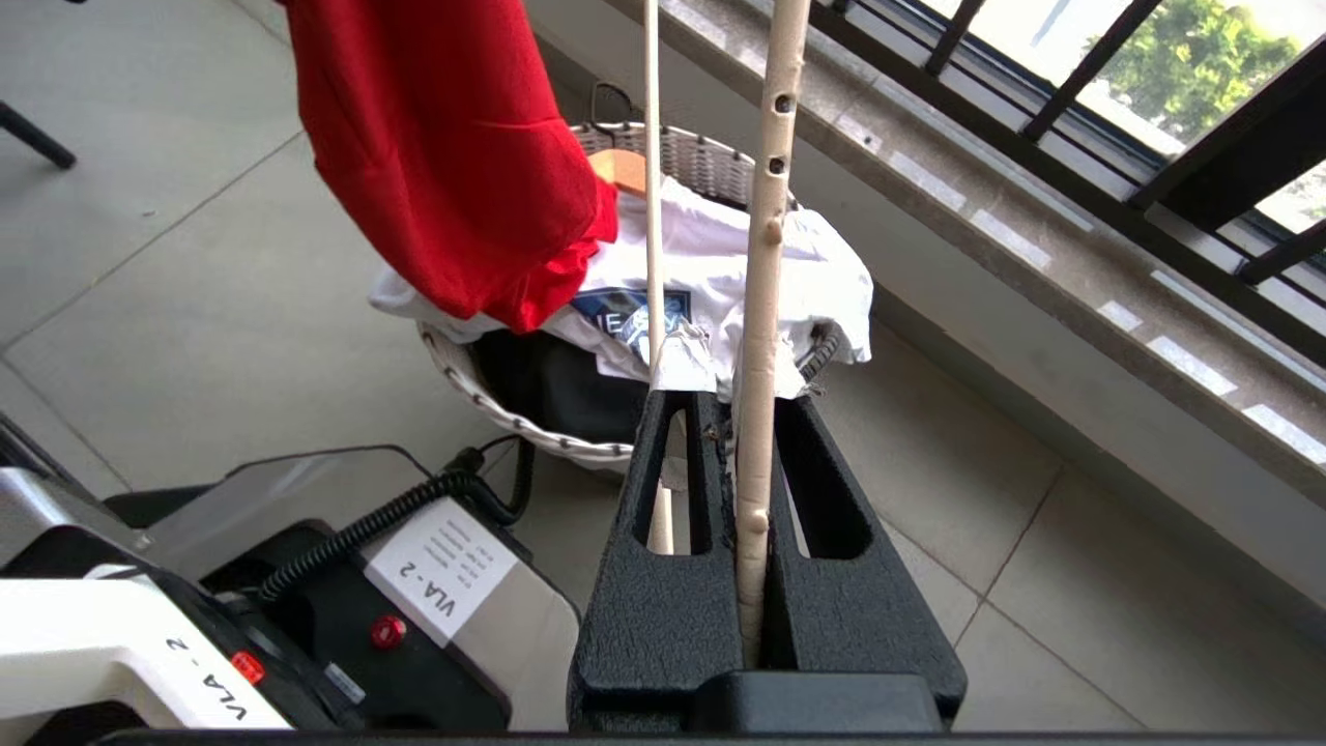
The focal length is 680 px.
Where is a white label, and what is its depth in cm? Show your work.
Pixel: (440, 571)
Opposite edges: (398, 605), (478, 521)
Size in pixels = sqrt((478 - 398)**2 + (605 - 521)**2) = 116 px
Physical size ~ 9.9 cm
Depth = focal length * physical size / size in pixels = 680 * 9.9 / 116 = 58.0 cm
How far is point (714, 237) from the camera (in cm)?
64.4
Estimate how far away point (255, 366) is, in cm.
92.2
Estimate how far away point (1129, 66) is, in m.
0.675
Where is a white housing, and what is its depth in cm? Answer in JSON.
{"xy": [208, 673], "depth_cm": 35.8}
